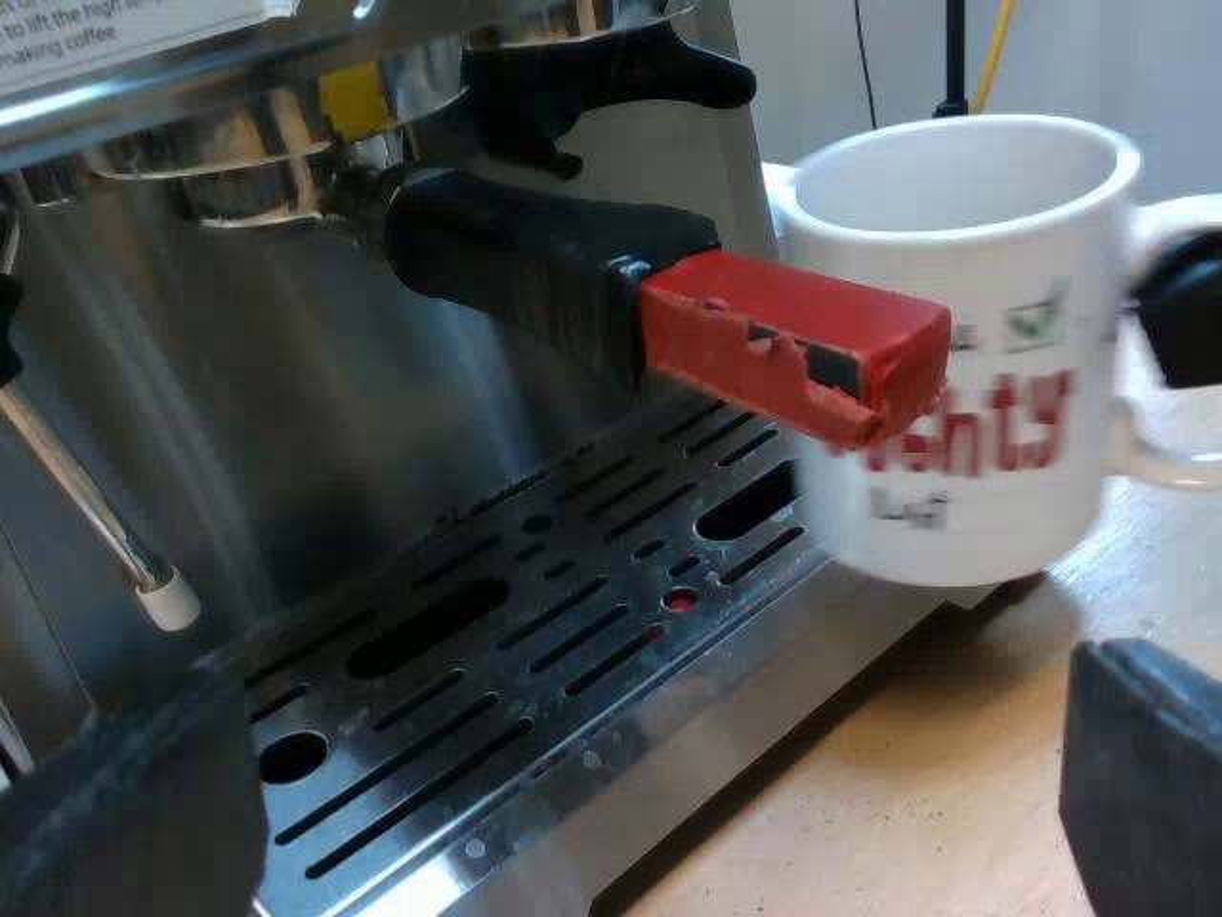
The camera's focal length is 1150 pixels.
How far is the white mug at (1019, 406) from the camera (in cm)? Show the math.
True size ~ 12.7 cm
Edge pixels: (988, 117), (1037, 569)
Apparent size = sqrt((1037 - 988)**2 + (569 - 117)**2) = 455 px
Distance = focal length * true size / apparent size = 1150 * 12.7 / 455 = 32.1 cm
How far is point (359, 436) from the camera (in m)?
0.363
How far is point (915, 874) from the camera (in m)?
0.312
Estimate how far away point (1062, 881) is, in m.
0.304
